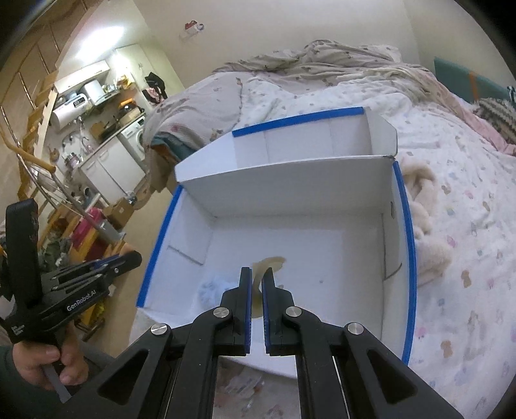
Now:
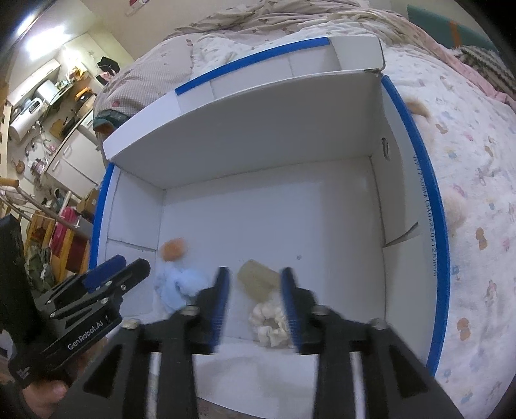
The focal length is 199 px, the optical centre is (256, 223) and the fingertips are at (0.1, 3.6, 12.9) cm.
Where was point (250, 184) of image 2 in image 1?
[289, 225]
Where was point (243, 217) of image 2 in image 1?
[281, 249]
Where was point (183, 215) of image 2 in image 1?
[232, 241]
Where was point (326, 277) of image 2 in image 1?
[337, 300]
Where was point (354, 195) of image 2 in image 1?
[367, 241]
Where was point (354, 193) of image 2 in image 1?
[366, 239]
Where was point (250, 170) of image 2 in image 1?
[290, 214]
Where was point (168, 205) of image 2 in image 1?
[218, 230]
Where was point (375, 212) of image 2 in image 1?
[380, 256]
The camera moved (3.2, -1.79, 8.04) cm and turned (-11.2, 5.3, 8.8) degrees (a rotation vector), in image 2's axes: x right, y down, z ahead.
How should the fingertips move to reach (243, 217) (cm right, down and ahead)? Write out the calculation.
Match in image 1: (281, 249)
Lens distortion: too large to triangulate
Depth ≈ 25.1 cm
Right of the camera = (x − centre x) × depth / focal length = (243 − 256) × 25.1 / 199 = -1.6 cm
Down from the camera = (y − centre y) × depth / focal length = (217 − 223) × 25.1 / 199 = -0.8 cm
Offset = (right, down, depth) − fingertips = (-1.6, -0.8, 25.1) − (0.1, 3.6, 12.9) = (-1.7, -4.4, 12.2) cm
Between the fingers? no
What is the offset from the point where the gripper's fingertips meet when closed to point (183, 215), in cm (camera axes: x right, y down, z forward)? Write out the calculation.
Match in image 1: (232, 241)
Lens distortion: too large to triangulate
Depth ≈ 29.4 cm
Right of the camera ≈ -11.4 cm
Down from the camera ≈ -1.2 cm
Offset = (right, down, depth) − fingertips = (-11.4, -1.2, 29.4) − (0.1, 3.6, 12.9) = (-11.5, -4.8, 16.5) cm
Between the fingers? no
